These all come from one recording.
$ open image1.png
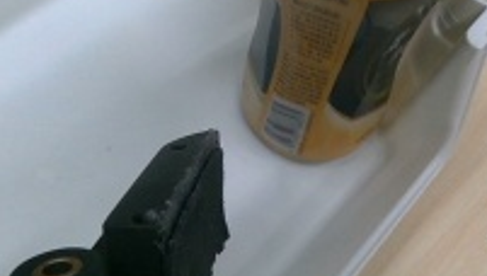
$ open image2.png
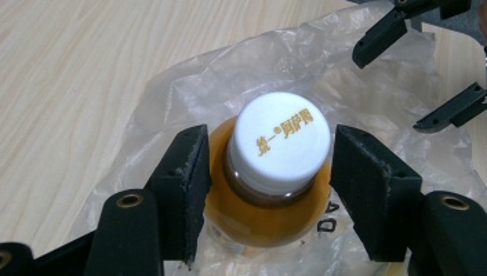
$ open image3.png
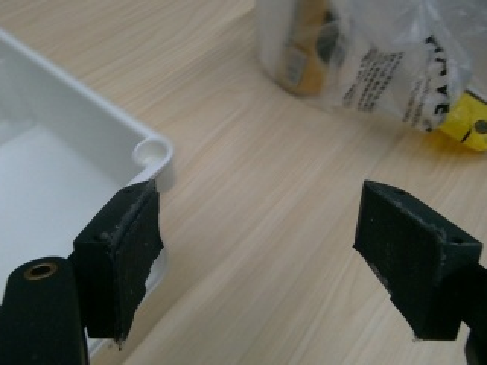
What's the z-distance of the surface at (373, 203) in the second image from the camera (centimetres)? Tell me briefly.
Roughly 7.5 cm.
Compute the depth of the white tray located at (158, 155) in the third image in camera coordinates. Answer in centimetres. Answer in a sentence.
The camera is 16.2 cm from the white tray located at (158, 155) in the third image.
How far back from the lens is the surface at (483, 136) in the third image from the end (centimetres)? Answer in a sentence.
The depth is 23.2 cm.
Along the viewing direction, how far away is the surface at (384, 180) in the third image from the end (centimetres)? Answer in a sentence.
It's roughly 21.5 cm from the lens.
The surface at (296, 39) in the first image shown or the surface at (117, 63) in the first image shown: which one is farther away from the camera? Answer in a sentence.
My answer is the surface at (117, 63) in the first image shown.
